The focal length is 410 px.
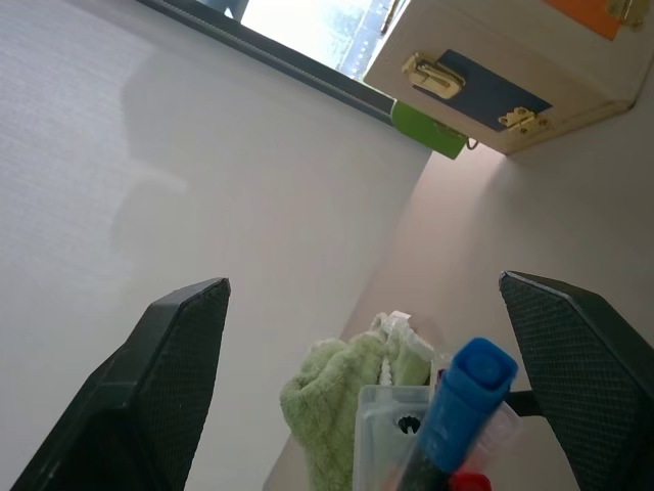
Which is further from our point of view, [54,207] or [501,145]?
[54,207]

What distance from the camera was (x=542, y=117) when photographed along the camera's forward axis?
0.776ft

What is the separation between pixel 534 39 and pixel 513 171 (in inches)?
4.05

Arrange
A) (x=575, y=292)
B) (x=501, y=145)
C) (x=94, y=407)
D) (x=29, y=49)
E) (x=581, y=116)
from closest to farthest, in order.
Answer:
(x=94, y=407) < (x=575, y=292) < (x=581, y=116) < (x=501, y=145) < (x=29, y=49)

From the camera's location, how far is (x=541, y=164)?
24.9 centimetres

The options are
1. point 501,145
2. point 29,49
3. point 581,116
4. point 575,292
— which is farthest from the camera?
point 29,49

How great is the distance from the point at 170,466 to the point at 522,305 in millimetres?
82

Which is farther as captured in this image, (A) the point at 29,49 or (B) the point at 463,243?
(A) the point at 29,49

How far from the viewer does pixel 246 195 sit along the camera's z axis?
2.080 feet

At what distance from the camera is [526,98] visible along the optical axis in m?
0.228

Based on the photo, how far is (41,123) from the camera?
0.610 meters

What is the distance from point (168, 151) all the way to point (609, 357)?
65.6 cm

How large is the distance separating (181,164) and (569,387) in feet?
2.085

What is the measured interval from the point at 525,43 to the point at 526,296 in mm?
155

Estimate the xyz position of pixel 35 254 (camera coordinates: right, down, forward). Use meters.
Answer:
(-0.447, 0.009, 0.611)

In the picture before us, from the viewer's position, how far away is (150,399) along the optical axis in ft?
0.205

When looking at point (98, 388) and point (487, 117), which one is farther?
point (487, 117)

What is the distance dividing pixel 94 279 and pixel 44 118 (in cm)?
26.0

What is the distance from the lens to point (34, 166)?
60.9cm

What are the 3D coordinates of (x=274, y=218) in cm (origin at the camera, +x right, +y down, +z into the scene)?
(-8.3, -4.7, 63.7)

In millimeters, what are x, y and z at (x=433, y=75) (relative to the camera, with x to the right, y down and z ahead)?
(62, -101, 234)

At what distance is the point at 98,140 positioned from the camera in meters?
0.618

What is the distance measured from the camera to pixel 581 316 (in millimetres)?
72
